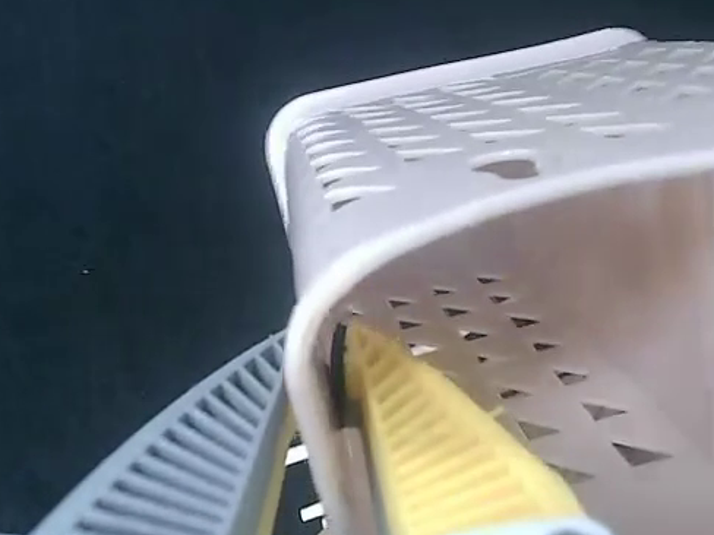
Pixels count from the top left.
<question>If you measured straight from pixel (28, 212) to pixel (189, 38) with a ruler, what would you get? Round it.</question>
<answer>10 cm</answer>
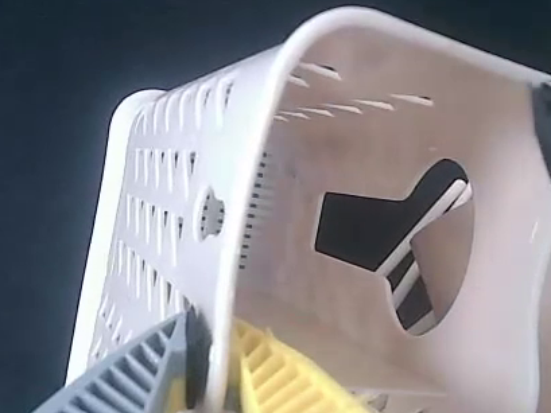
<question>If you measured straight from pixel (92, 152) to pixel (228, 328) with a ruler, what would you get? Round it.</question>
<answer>21 cm</answer>
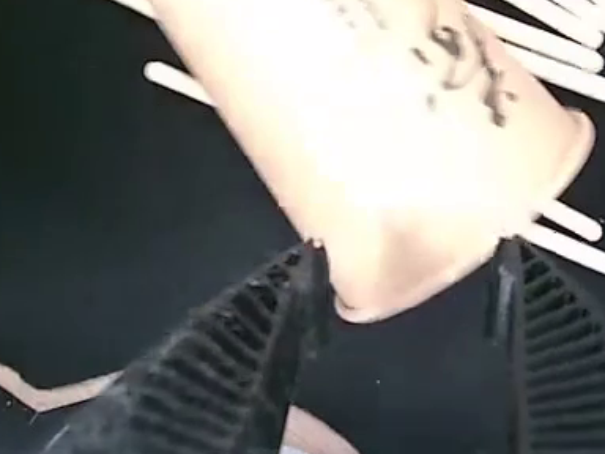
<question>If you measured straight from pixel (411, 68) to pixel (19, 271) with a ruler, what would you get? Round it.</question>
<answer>15 cm</answer>
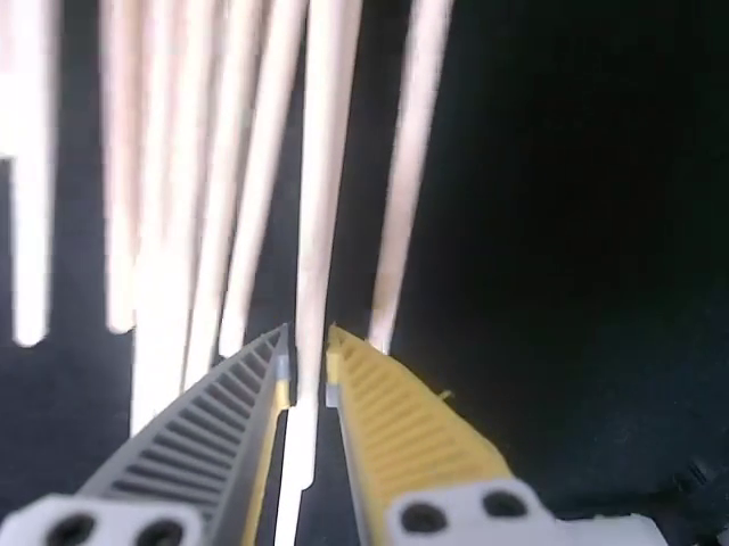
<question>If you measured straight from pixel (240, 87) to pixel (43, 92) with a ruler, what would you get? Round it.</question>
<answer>4 cm</answer>
